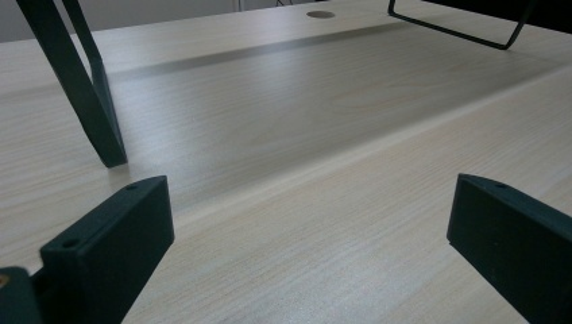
**Question:** Distance from the shelf leg @ column 82, row 88 to the spot at column 337, row 141?
A. 315 millimeters
B. 201 millimeters
**Answer:** B

**Question:** How much distance separates the camera from the spot at column 244, row 303?
A. 49 millimeters
B. 155 millimeters
C. 105 millimeters
D. 72 millimeters
**Answer:** B

**Question:** How far away from the viewer does the shelf leg @ column 82, row 88 sit?
A. 351 millimeters
B. 639 millimeters
C. 193 millimeters
D. 1160 millimeters
**Answer:** C

**Question:** Is the spot at column 87, row 181 out past 100 millimeters from the camera?
A. No
B. Yes
**Answer:** B

**Question:** What depth does the camera see the spot at column 41, row 110 at?
A. 446 millimeters
B. 304 millimeters
**Answer:** B

**Question:** The spot at column 433, row 47 or the spot at column 337, row 141: which one is farther away from the camera?
A. the spot at column 337, row 141
B. the spot at column 433, row 47
**Answer:** B

